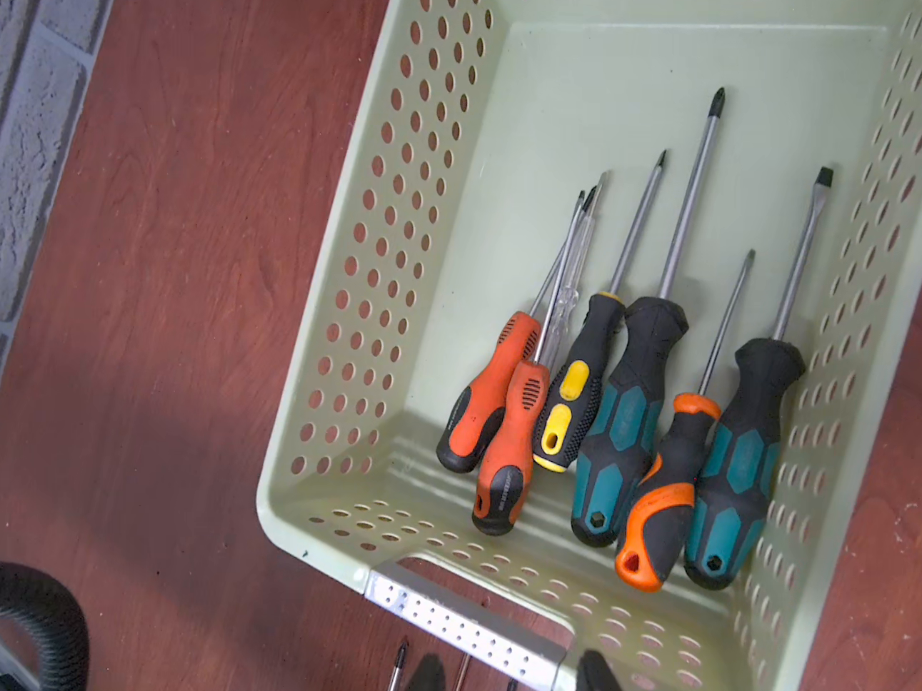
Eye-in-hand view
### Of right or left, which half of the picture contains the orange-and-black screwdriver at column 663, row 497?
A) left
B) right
B

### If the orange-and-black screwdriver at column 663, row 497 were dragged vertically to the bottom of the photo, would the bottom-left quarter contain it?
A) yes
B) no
B

